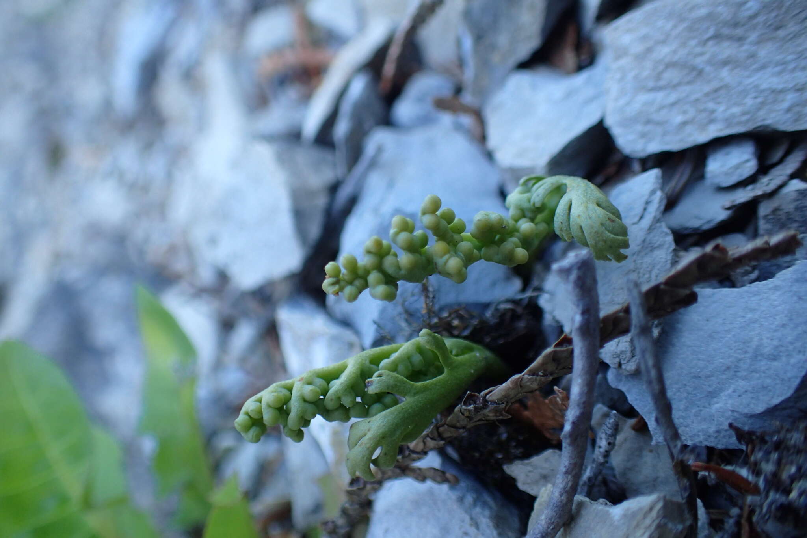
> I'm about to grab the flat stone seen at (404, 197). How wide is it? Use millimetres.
Approximately 24 mm
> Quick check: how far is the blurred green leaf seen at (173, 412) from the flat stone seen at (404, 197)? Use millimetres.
Approximately 42 mm
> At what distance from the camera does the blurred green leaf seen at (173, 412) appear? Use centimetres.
Approximately 9.1 cm
